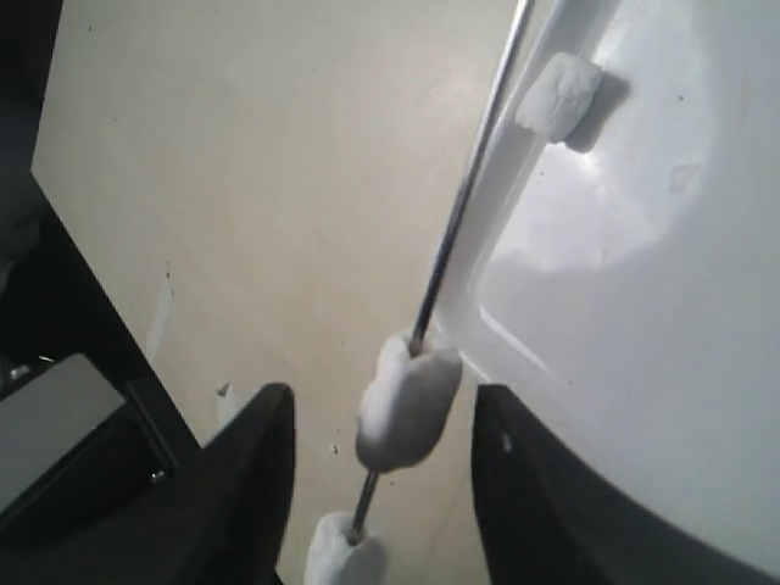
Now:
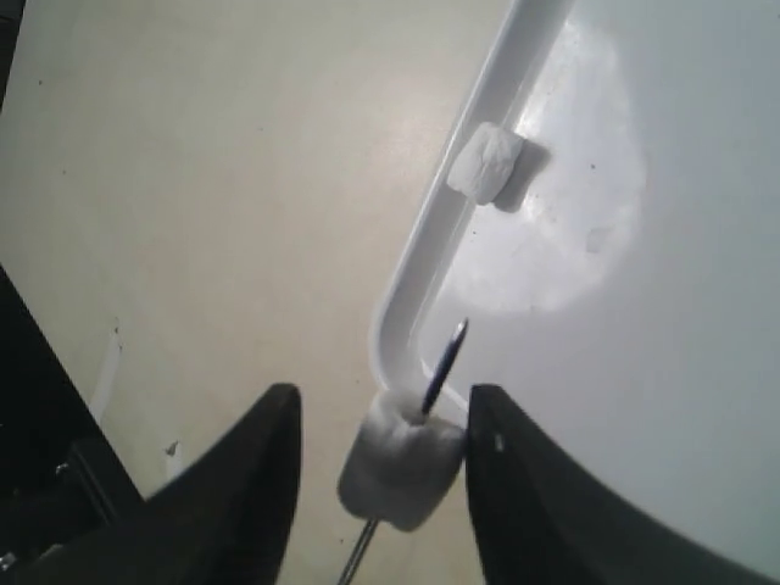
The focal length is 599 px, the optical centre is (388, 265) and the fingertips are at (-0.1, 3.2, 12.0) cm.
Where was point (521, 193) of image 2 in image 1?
[597, 129]
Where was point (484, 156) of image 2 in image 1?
[559, 90]
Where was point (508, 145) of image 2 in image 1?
[587, 77]
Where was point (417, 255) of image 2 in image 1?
[479, 197]
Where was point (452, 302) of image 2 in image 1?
[515, 246]
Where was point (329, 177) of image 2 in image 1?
[384, 119]
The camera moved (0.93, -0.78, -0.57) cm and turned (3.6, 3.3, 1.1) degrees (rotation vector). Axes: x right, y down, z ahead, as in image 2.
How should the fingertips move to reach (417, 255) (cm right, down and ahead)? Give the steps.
Match in image 1: (479, 197)
Lens distortion: small
Corrected for the turn = (479, 197) rotated by (-3.6, -3.3, -1.1) degrees = (443, 234)
Disparity in x = 443 - 417 = 26 px
Pixels from centre = 443 - 388 = 55 px
Depth = (focal length * move right - pixels from centre * move ahead) / disparity = (599 * 0.93 - 55 * (-0.57)) / 26 = (557.07 - (-31.35)) / 26 = 588.42 / 26 = 22.6 cm
Right of the camera = (x - centre x) * depth / focal length = (417 - 388) * 22.6 / 599 = 1.1 cm
Down from the camera = (y - centre y) * depth / focal length = (255 - 265) * 22.6 / 599 = -0.4 cm
From the fingertips = (right, down, depth) - fingertips = (1.1, -0.4, 22.6) - (-0.1, 3.2, 12.0) = (1.2, -3.6, 10.6) cm
Between the fingers? no
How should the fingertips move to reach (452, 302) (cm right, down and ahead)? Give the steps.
Match in image 1: (515, 246)
Lens distortion: small
Corrected for the turn = (515, 246) rotated by (-3.6, -3.3, -1.1) degrees = (479, 282)
Disparity in x = 479 - 452 = 27 px
Pixels from centre = 479 - 388 = 91 px
Depth = (focal length * move right - pixels from centre * move ahead) / disparity = (599 * 0.93 - 91 * (-0.57)) / 27 = (557.07 - (-51.87)) / 27 = 608.94 / 27 = 22.6 cm
Right of the camera = (x - centre x) * depth / focal length = (452 - 388) * 22.6 / 599 = 2.4 cm
Down from the camera = (y - centre y) * depth / focal length = (302 - 265) * 22.6 / 599 = 1.4 cm
From the fingertips = (right, down, depth) - fingertips = (2.4, 1.4, 22.6) - (-0.1, 3.2, 12.0) = (2.5, -1.8, 10.6) cm
Between the fingers? no
